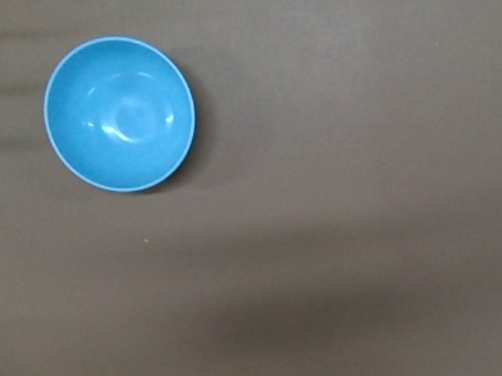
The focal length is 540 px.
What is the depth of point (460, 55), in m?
0.514
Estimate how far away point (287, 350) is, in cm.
57.7
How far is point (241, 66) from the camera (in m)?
0.517
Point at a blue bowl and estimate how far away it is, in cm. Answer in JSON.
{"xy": [118, 107], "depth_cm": 51.2}
